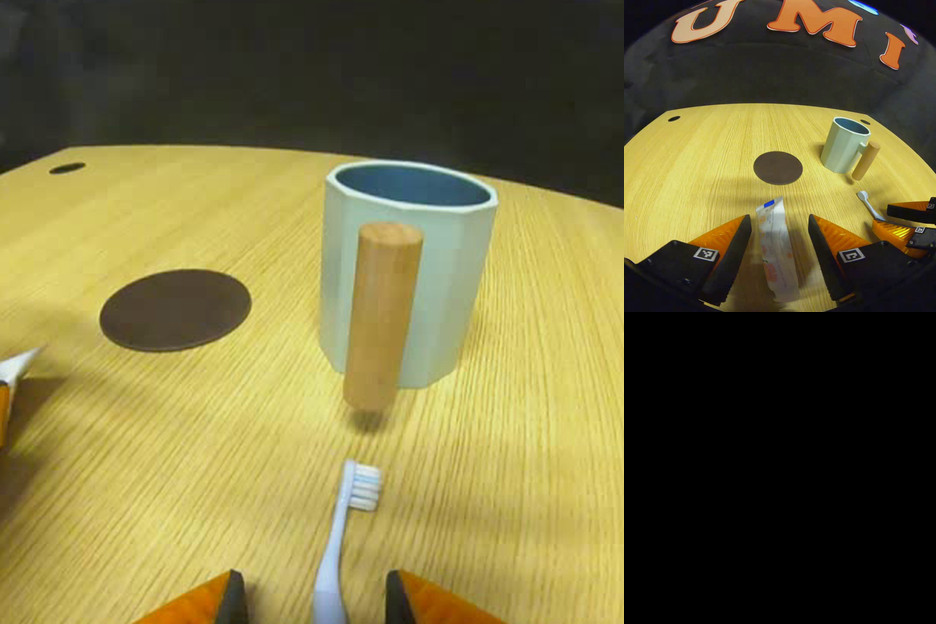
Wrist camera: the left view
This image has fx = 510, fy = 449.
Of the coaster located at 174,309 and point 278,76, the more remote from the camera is point 278,76.
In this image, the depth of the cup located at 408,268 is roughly 16.4 cm.
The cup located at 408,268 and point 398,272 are 0.4 cm apart.
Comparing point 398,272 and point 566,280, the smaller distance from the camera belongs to point 398,272.
